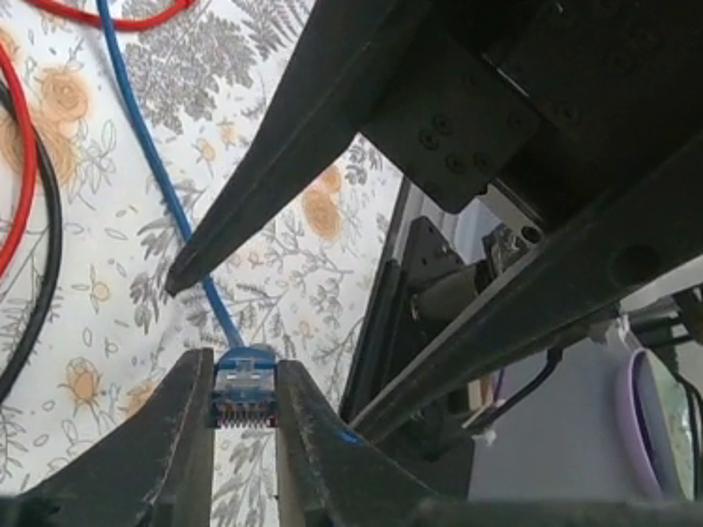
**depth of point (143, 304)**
The depth is 0.361 meters.

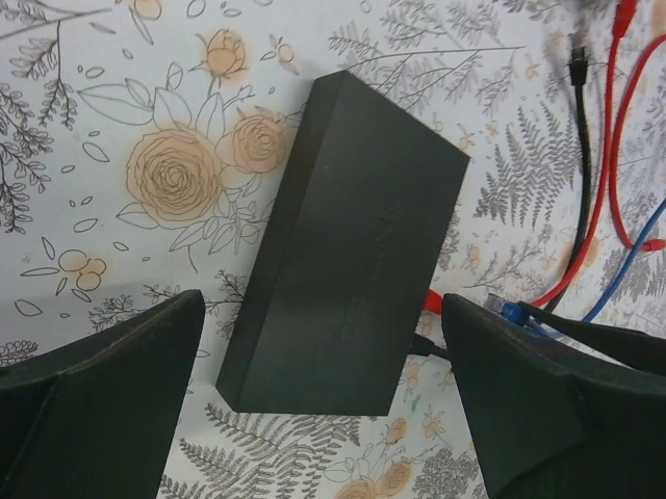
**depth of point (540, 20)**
The depth is 0.292 meters.

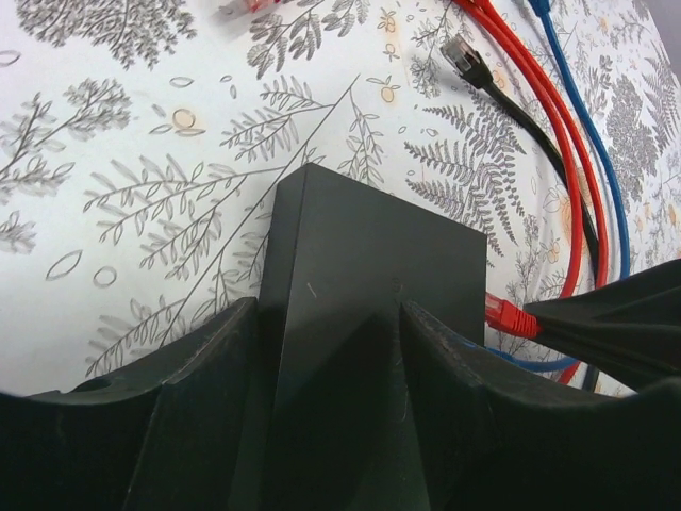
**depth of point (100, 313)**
The depth is 0.126 meters.

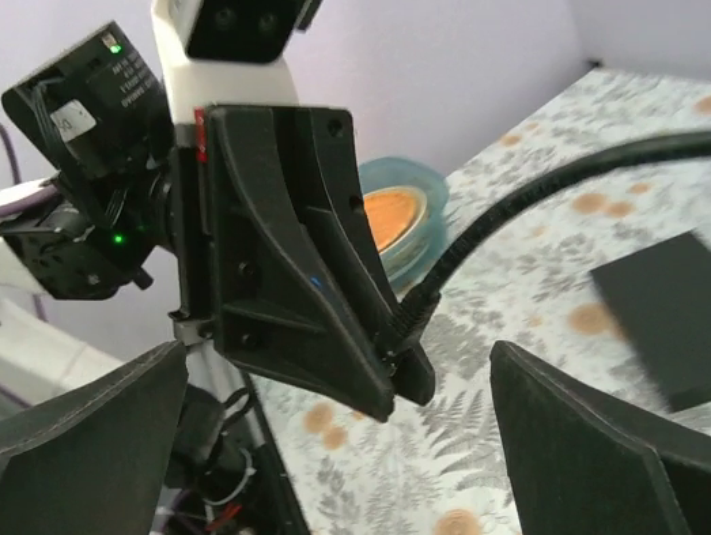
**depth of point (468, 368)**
The depth is 0.546 meters.

